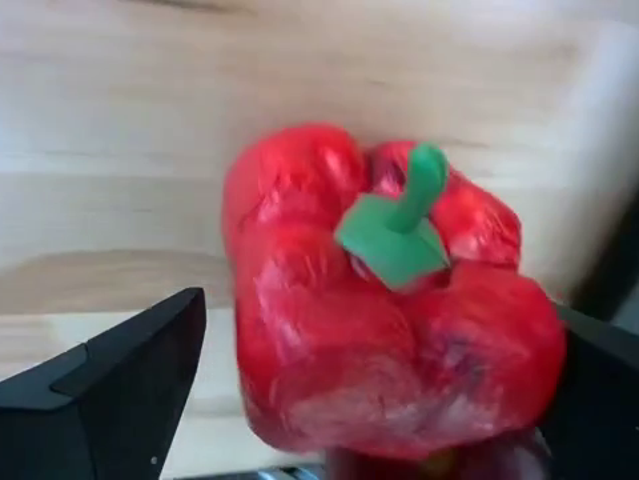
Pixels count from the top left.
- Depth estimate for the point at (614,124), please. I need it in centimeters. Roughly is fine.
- Depth: 13 cm.
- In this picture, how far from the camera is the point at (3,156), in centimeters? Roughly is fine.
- About 10 cm.
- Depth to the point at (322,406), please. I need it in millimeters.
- 72 mm.
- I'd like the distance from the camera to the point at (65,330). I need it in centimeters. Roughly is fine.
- Maybe 14 cm.
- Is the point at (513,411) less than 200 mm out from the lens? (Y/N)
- Y
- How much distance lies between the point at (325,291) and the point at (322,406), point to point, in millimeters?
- Approximately 19 mm.
